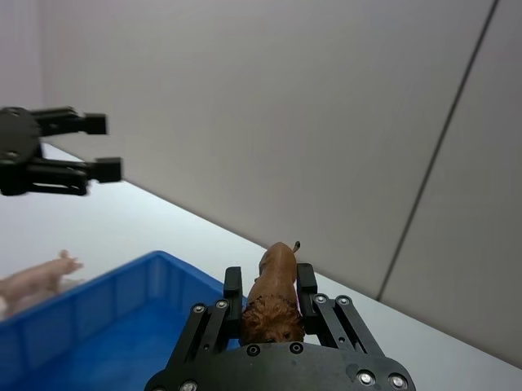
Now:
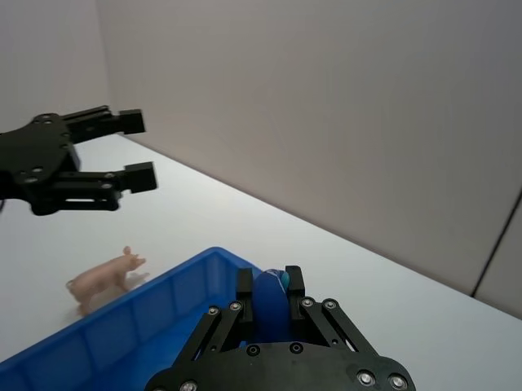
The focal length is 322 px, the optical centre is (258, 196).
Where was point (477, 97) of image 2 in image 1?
[380, 135]
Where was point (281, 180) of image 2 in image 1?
[219, 196]
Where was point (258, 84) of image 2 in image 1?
[202, 106]
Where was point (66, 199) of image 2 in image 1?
[34, 184]
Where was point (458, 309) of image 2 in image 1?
[365, 308]
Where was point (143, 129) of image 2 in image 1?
[104, 132]
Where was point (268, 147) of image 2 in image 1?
[208, 165]
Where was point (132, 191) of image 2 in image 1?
[99, 181]
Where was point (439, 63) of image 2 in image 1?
[353, 105]
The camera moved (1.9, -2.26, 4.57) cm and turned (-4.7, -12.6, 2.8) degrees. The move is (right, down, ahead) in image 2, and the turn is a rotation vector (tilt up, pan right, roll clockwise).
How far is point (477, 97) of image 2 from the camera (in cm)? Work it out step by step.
In image 1: (380, 135)
Lens distortion: small
Corrected for the turn = (380, 135) rotated by (4.7, 12.6, -2.8) degrees = (469, 89)
Parallax in x = 469 - 477 = -8 px, too small to triangulate
Depth ≈ 35.7 cm
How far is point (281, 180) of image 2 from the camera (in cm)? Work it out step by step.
In image 1: (219, 196)
Lens distortion: small
Corrected for the turn = (219, 196) rotated by (4.7, 12.6, -2.8) degrees = (290, 170)
Parallax in y = 170 - 180 = -10 px
Pixels from centre = 170 - 196 = -26 px
Depth = (focal length × move down - pixels from centre × move ahead) / parallax = (322 × (-2.26) - (-26) × 4.57) / (-10) = (-727.72 - (-118.82)) / (-10) = -608.9 / (-10) = 60.9 cm
